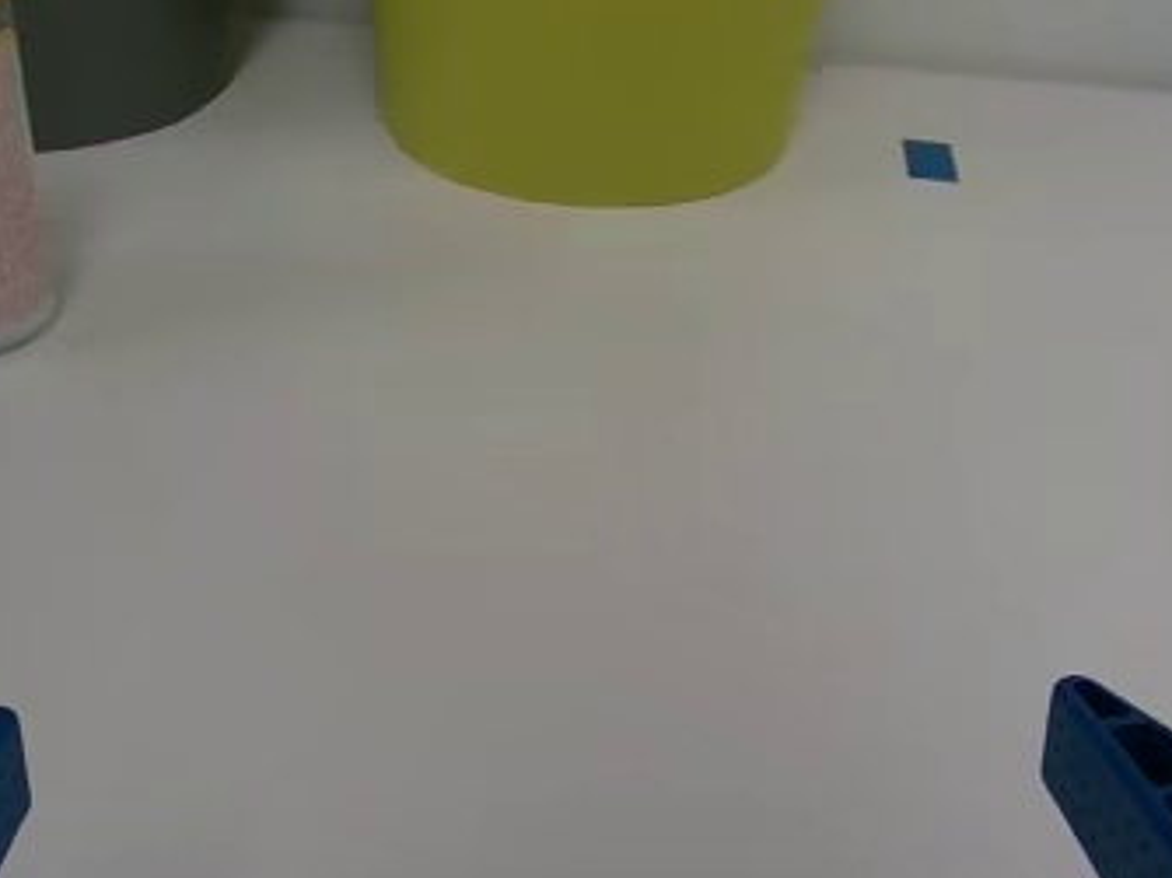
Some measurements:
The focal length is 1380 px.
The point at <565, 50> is 6 cm above the table.
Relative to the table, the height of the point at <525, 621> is 0 cm.
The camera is 21 cm above the table.
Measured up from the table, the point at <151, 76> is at 2 cm.
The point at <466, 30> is 6 cm above the table.
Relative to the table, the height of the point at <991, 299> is 0 cm.
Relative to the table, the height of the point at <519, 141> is 2 cm.
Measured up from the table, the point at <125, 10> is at 5 cm.
